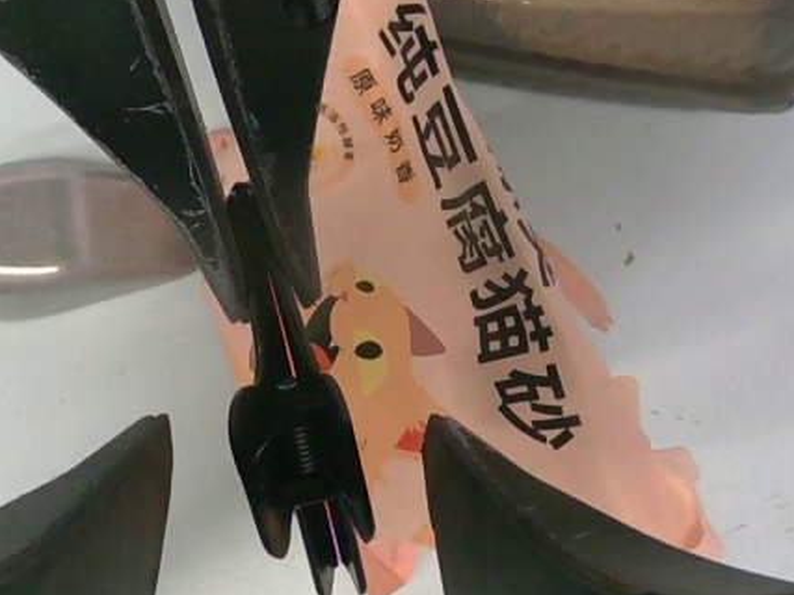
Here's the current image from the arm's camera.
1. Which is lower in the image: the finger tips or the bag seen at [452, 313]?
The finger tips.
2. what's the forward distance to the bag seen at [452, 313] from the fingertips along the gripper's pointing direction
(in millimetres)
89 mm.
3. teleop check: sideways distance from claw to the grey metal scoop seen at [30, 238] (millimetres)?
130 mm left.
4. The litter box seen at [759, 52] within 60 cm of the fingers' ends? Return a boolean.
True
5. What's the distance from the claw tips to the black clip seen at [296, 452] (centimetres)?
0.6 cm.
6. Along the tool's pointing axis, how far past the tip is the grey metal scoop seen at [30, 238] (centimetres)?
18.2 cm.
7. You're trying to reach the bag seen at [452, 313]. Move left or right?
Right.
